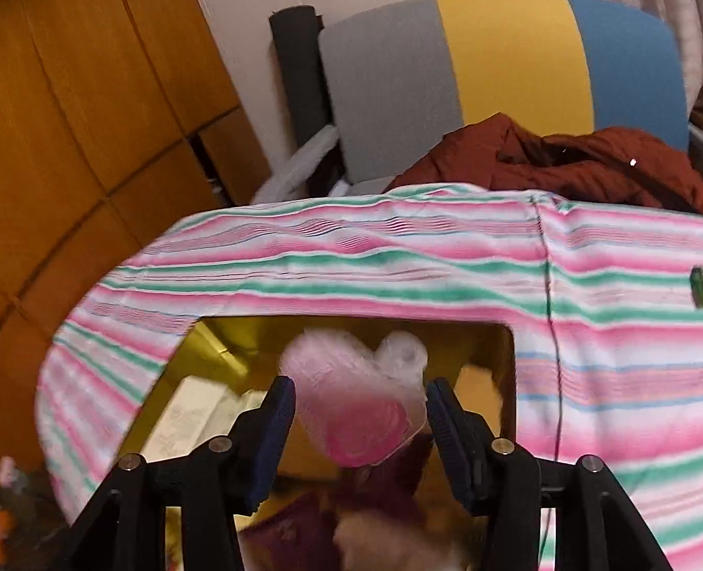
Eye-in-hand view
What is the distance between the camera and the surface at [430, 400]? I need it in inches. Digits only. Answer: 4.2
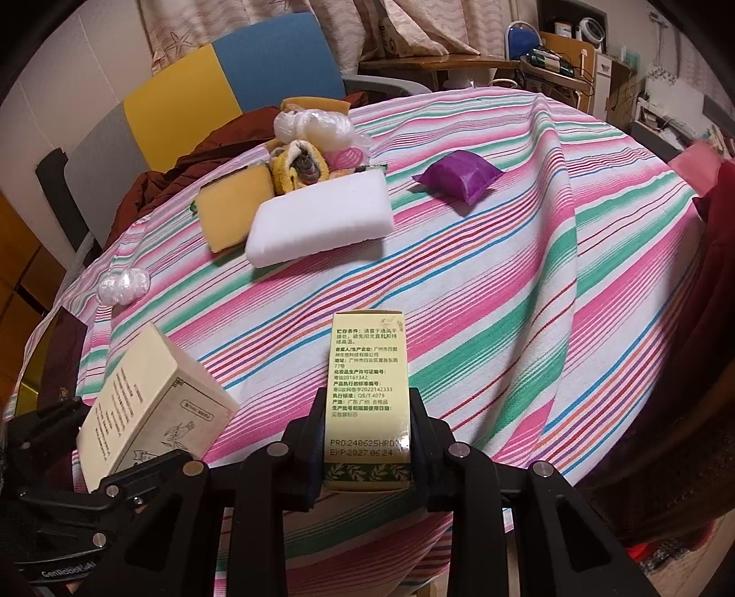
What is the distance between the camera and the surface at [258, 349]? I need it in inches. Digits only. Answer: 6.2
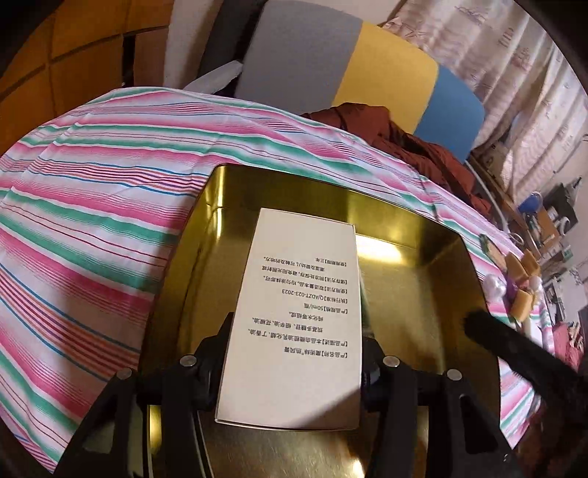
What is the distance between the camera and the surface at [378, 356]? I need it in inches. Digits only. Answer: 3.2
